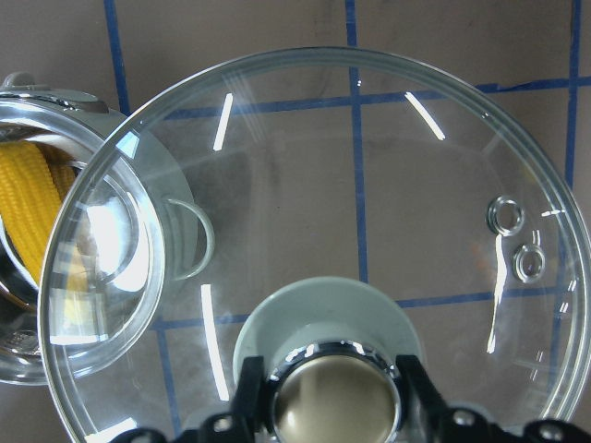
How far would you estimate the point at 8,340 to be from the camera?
387 mm

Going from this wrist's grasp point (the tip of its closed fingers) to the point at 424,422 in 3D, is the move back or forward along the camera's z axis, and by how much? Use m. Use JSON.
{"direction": "back", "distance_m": 0.041}

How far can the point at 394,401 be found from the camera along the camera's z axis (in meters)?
0.132

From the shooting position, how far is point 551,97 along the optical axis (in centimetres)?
46.0

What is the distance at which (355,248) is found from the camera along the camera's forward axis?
0.490 metres

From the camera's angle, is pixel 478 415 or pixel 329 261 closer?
pixel 478 415

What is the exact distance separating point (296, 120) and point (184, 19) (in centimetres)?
15.2

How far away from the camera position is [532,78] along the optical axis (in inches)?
17.93

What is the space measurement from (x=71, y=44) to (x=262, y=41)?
0.639 feet

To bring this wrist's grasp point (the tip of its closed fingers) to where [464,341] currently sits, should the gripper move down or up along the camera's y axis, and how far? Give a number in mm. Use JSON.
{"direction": "down", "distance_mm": 82}

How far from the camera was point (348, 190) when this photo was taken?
0.475 metres

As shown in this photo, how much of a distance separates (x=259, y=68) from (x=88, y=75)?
336mm

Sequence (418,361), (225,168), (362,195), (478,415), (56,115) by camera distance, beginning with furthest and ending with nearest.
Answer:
(362,195), (225,168), (56,115), (418,361), (478,415)

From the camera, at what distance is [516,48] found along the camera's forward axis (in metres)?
0.448

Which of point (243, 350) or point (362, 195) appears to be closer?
point (243, 350)

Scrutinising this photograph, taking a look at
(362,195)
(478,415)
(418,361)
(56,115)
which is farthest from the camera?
(362,195)

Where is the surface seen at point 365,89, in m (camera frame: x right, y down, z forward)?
(0.067, -0.134, 0.445)

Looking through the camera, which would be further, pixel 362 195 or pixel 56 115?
pixel 362 195

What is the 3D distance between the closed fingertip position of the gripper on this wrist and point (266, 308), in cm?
3.5

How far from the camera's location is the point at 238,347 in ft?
0.520

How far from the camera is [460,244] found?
1.613 ft

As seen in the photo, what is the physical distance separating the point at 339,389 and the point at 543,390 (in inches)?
4.85

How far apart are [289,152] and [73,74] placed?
0.237 m

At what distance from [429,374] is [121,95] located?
42.2 cm

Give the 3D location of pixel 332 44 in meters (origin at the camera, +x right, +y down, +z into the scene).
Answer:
(0.033, -0.181, 0.442)

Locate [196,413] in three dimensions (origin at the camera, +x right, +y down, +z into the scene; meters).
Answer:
(-0.028, 0.053, 0.115)

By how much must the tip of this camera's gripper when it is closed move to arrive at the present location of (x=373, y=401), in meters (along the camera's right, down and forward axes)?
(0.011, -0.004, -0.028)
